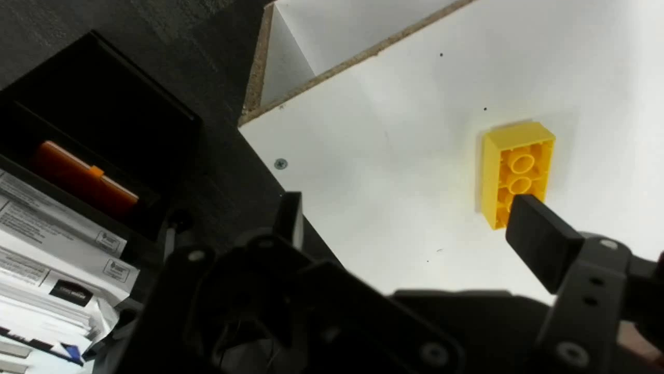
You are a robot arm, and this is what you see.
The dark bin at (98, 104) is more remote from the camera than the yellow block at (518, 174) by sixty-one centimetres.
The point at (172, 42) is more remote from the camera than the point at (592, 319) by eighty-one centimetres.
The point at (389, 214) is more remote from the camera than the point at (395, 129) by three centimetres.
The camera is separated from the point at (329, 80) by twenty centimetres.
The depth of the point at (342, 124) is twenty-one centimetres.
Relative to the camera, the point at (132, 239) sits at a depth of seventy-three centimetres.
